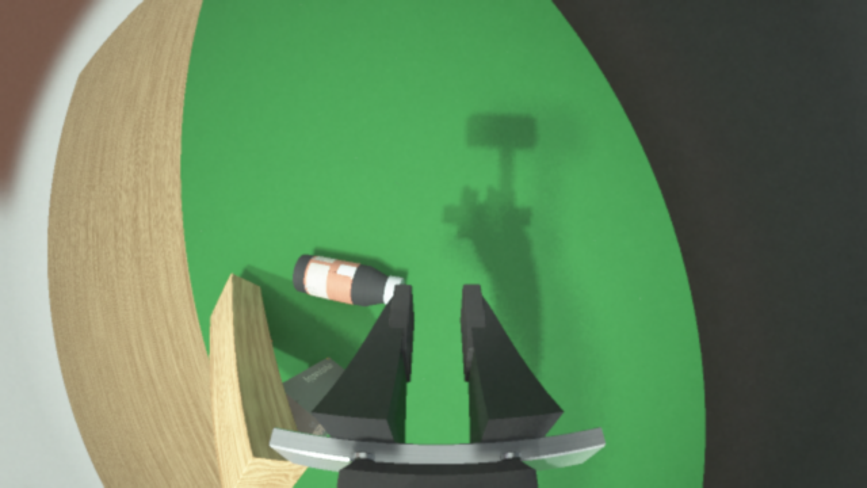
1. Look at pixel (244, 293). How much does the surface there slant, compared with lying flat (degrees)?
90°
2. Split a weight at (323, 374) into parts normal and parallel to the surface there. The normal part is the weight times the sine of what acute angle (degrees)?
0°
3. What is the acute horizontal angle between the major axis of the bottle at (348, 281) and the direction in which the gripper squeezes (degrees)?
9°
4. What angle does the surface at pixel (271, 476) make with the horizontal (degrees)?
49°
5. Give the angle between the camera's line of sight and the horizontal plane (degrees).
82°
